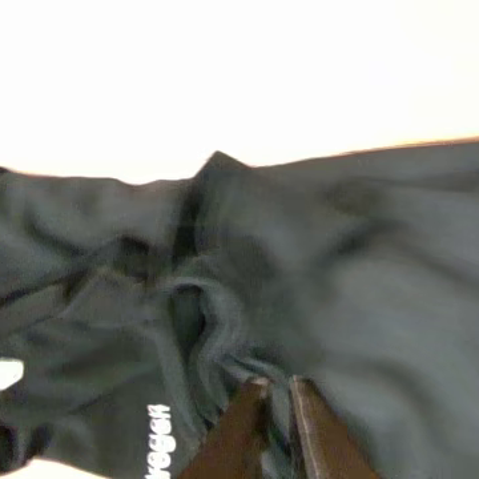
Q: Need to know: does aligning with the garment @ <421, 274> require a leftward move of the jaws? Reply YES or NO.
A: NO
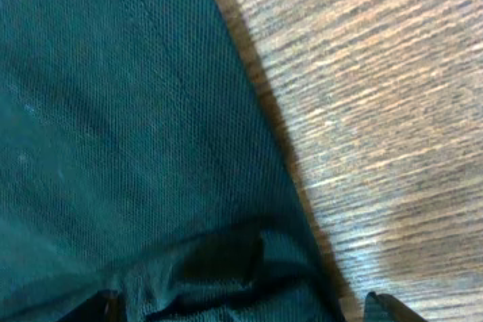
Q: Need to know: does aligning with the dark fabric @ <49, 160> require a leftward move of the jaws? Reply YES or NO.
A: YES
